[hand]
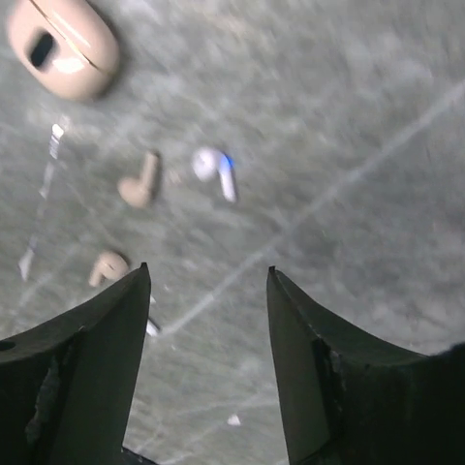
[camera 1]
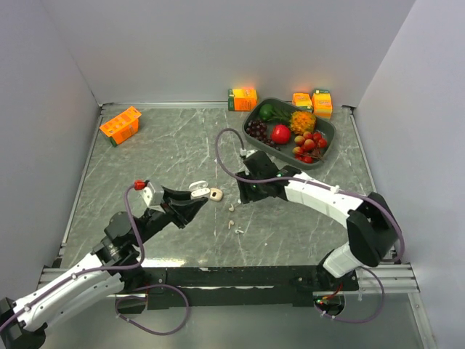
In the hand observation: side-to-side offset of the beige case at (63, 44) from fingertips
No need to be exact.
left 7 centimeters
